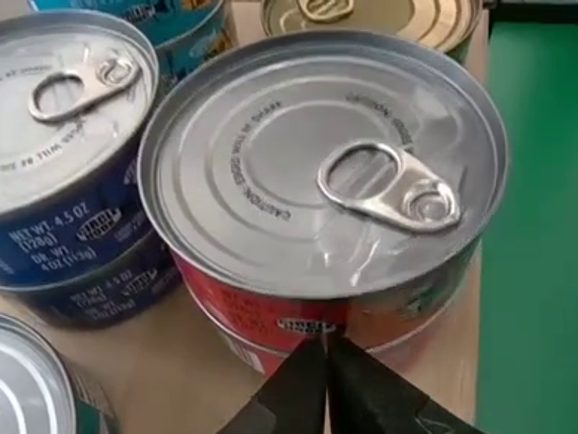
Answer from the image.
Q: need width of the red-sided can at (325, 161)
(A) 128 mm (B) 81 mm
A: B
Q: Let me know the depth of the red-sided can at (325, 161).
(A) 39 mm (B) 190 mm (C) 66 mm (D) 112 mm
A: D
